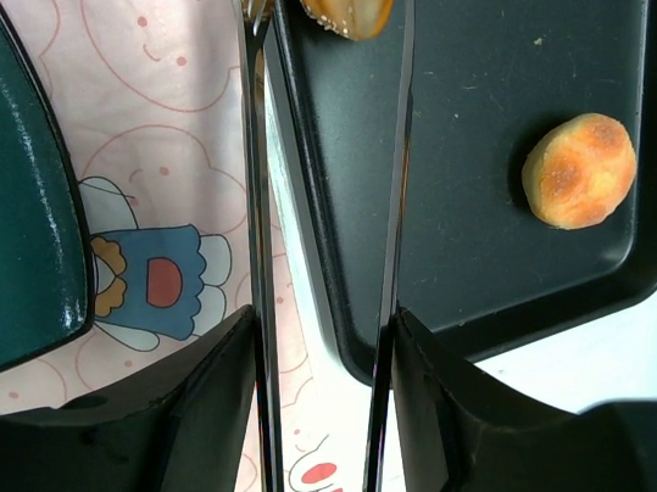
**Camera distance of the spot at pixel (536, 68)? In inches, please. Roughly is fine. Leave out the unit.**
10

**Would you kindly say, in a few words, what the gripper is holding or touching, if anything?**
Unclear; sesame-topped bread lies between its jaws

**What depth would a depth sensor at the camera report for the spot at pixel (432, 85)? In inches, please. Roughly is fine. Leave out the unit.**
10

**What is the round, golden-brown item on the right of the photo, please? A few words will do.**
A small bread bun

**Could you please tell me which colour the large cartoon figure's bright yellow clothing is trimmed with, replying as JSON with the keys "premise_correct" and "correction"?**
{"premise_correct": false, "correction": "The large cartoon figure's clothing is blue, not bright yellow."}

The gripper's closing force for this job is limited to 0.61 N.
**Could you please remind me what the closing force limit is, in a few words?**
0.61 N

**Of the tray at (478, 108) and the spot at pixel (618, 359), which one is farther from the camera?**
spot at pixel (618, 359)

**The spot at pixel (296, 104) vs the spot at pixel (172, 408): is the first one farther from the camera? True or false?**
True

